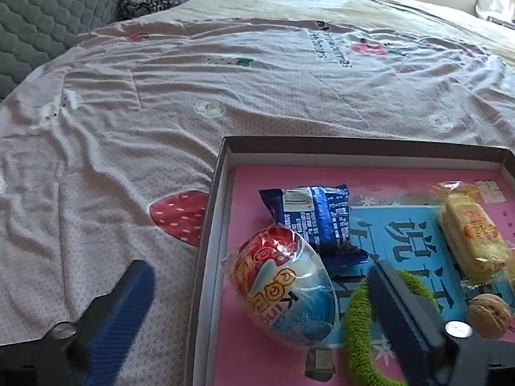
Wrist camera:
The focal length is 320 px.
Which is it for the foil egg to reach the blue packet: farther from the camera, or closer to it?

Farther

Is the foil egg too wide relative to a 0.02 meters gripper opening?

Yes

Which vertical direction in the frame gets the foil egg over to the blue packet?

Up

